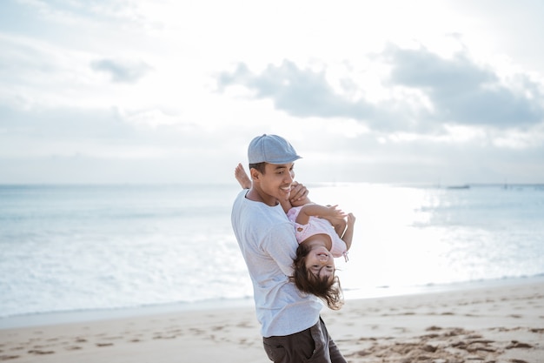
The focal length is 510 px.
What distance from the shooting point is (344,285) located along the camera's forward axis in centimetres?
1130

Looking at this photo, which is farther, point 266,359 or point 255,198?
point 266,359

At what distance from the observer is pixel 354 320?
24.7 ft

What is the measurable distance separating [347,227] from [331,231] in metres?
0.21

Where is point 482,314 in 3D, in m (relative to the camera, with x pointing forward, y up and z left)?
(7.41, -1.94, -3.07)

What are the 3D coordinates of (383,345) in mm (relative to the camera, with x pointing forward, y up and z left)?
(5840, -1878, -1283)

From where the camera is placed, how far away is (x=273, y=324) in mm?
2475

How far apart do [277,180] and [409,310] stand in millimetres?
6481

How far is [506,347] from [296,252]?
384 cm

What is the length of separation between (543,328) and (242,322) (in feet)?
13.4

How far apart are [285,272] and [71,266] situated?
43.0 ft

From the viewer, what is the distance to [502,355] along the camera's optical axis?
4949 mm

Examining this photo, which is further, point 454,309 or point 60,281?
point 60,281

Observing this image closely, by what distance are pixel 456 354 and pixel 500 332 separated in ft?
3.78

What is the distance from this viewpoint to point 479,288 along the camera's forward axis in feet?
36.1

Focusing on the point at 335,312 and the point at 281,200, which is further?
the point at 335,312

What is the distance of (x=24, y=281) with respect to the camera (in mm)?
11859

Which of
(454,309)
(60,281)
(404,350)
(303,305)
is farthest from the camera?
(60,281)

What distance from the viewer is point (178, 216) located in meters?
37.4

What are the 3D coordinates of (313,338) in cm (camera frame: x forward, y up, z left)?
(249, -77, -20)

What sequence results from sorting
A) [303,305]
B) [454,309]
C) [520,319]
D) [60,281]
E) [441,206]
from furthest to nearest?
[441,206], [60,281], [454,309], [520,319], [303,305]

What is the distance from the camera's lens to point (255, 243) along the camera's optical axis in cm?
242

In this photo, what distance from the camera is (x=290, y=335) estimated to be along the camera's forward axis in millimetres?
2465
